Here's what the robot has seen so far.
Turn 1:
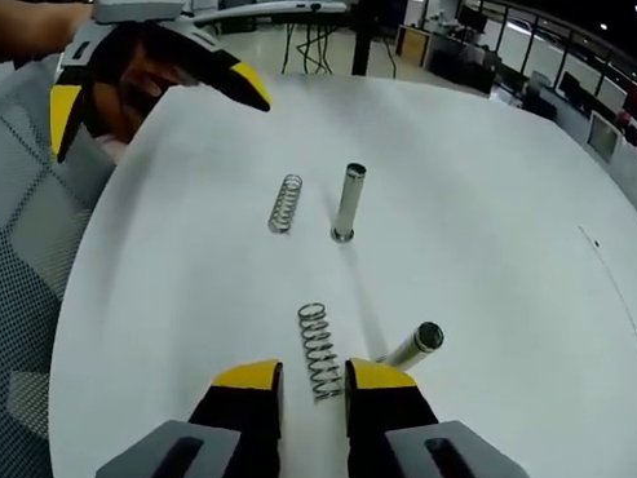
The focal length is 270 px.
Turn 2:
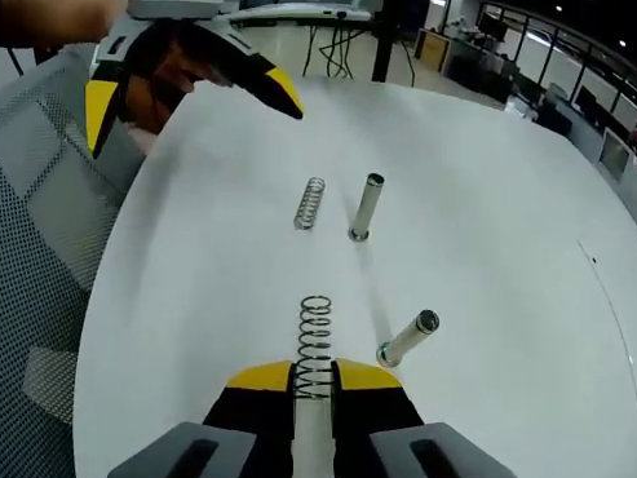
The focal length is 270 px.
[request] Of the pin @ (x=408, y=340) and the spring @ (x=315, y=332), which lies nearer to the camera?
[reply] pin
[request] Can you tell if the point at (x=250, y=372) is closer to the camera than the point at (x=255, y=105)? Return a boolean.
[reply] True
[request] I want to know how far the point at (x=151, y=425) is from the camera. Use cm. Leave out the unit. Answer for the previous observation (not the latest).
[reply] 9.6
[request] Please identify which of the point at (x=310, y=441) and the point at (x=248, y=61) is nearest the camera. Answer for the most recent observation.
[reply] point at (x=310, y=441)
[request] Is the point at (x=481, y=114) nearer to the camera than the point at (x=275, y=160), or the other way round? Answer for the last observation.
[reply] point at (x=275, y=160)
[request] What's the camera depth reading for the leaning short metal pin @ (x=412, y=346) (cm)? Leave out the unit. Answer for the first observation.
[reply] 9.1
